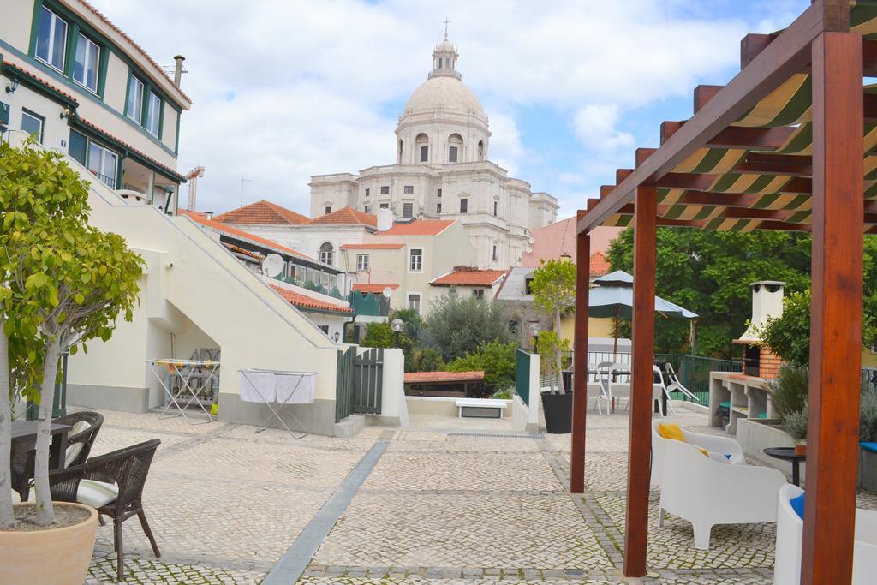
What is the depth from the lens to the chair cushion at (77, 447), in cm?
551.6
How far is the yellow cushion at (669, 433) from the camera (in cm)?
659.8
